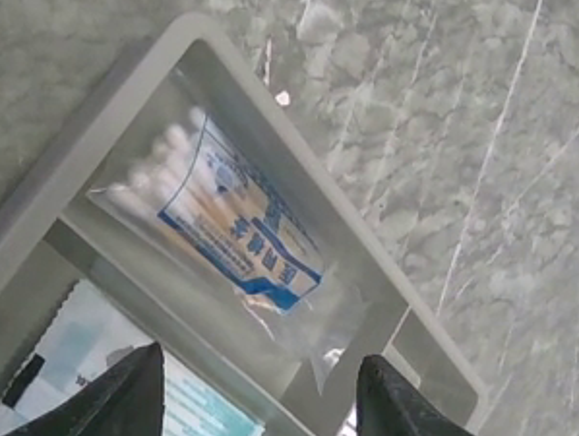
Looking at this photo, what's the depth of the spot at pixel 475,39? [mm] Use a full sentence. The depth of the spot at pixel 475,39 is 367 mm.
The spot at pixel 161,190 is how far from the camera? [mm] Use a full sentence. The depth at the spot at pixel 161,190 is 222 mm.
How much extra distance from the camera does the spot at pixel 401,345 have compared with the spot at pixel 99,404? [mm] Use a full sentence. The extra depth of the spot at pixel 401,345 over the spot at pixel 99,404 is 199 mm.
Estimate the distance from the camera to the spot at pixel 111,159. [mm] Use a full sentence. The depth of the spot at pixel 111,159 is 227 mm.
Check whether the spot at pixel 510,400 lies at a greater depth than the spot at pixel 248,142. Yep.
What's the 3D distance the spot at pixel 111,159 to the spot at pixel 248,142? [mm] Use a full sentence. The distance separating the spot at pixel 111,159 and the spot at pixel 248,142 is roughly 46 mm.
